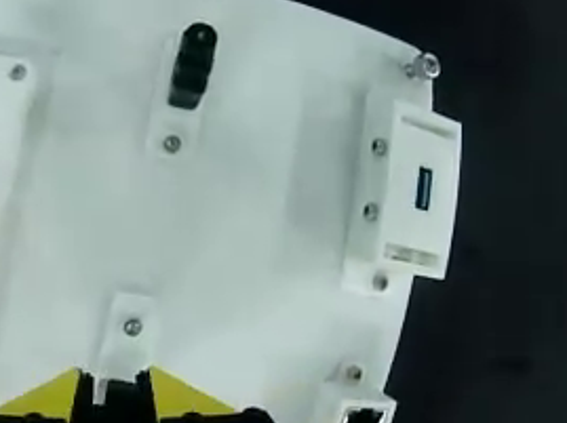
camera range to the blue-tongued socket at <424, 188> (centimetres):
13
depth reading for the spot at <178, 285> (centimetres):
13
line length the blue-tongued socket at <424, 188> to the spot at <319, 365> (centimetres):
6
